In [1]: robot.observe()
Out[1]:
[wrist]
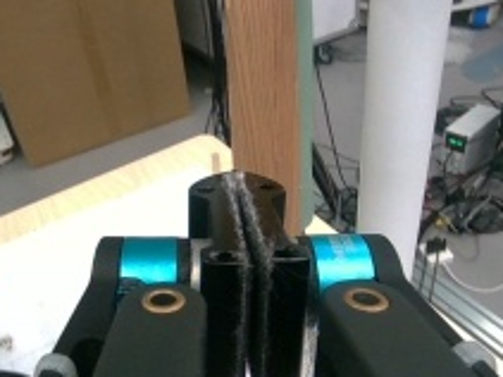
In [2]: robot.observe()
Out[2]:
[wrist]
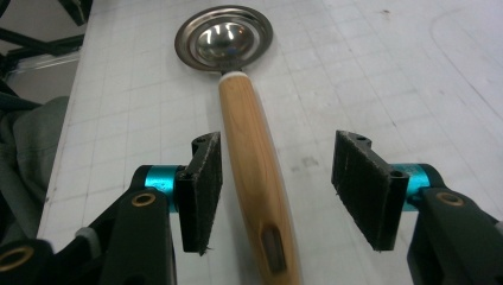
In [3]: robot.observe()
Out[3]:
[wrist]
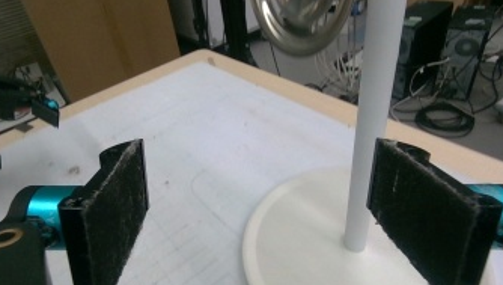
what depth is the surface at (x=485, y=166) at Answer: About 0.39 m
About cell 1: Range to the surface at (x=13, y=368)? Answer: About 0.51 m
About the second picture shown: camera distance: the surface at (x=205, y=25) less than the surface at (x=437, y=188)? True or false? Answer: False
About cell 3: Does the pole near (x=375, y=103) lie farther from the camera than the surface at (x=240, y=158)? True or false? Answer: False
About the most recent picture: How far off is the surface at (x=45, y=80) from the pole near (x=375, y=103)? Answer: About 2.34 m
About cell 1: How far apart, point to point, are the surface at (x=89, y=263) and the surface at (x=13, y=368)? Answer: About 0.16 m
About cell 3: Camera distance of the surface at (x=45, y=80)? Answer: About 2.03 m
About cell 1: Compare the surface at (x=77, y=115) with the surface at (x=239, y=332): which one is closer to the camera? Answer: The surface at (x=239, y=332)
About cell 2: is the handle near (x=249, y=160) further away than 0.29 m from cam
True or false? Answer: False
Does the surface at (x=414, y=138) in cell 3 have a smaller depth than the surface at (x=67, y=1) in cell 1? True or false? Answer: True
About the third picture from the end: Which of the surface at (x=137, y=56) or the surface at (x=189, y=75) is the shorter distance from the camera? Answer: The surface at (x=137, y=56)
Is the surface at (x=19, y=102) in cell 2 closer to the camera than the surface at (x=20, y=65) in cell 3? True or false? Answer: True
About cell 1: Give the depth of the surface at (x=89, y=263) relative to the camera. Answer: About 0.63 m
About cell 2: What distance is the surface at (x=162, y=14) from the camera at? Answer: About 0.24 m
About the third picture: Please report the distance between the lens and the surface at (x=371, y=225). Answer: About 0.32 m
